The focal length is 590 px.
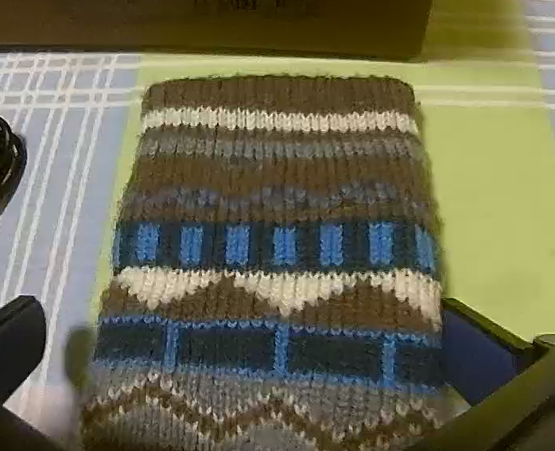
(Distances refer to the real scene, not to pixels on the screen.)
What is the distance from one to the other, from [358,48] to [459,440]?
0.152 meters

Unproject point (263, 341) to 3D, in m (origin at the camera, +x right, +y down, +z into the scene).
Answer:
(-0.003, 0.025, 0.125)

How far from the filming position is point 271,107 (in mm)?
167

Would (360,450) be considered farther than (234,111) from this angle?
No

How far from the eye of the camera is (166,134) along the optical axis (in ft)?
0.549

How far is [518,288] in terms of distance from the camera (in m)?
0.162

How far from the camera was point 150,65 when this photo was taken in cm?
20.5

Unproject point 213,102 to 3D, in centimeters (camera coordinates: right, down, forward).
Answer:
(-1.9, -3.6, 17.2)

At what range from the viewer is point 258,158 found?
15.8 centimetres

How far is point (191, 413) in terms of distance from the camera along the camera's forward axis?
0.115 metres

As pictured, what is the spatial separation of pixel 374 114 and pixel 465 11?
0.080 m

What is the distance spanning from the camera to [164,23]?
0.190m

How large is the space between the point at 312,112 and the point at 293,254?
0.146 feet

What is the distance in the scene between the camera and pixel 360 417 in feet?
0.366

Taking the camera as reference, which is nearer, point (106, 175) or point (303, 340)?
point (303, 340)

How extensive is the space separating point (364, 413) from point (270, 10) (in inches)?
4.98

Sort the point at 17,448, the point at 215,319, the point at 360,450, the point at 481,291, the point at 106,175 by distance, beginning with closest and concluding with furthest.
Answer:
the point at 17,448 → the point at 360,450 → the point at 215,319 → the point at 481,291 → the point at 106,175

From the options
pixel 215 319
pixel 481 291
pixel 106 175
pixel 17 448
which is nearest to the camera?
pixel 17 448

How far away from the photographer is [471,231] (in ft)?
0.560

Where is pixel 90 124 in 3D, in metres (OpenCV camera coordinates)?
(-0.064, -0.034, 0.195)

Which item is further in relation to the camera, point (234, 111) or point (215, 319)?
point (234, 111)

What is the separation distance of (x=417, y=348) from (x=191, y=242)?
2.43 inches

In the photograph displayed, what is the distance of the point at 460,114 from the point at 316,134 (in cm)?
5.9
